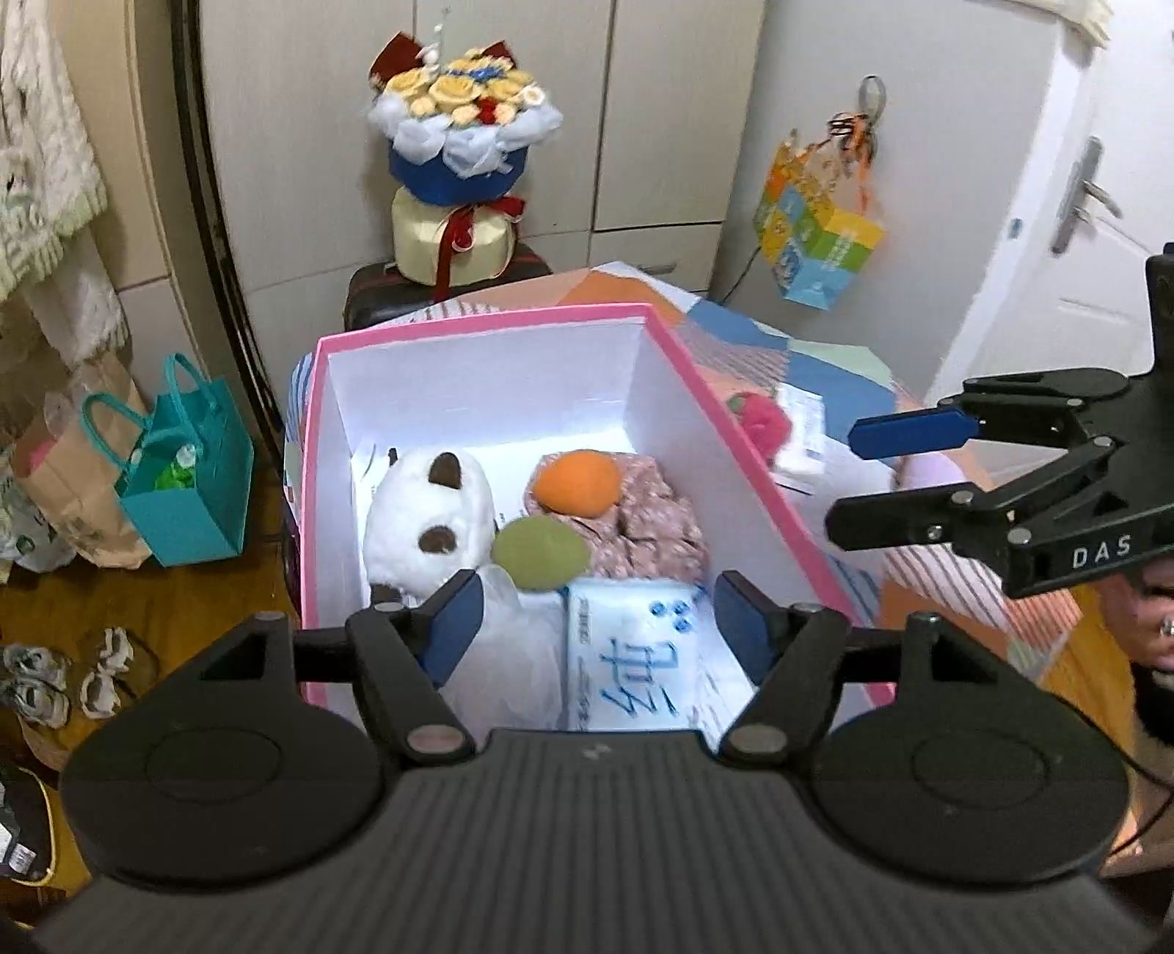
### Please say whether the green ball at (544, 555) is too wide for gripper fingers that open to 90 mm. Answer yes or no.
No

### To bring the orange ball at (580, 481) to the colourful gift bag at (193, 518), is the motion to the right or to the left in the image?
Left

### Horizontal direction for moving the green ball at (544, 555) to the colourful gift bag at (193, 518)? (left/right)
Left

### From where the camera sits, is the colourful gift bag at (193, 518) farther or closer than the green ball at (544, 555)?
Farther

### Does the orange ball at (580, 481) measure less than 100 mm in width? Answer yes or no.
Yes

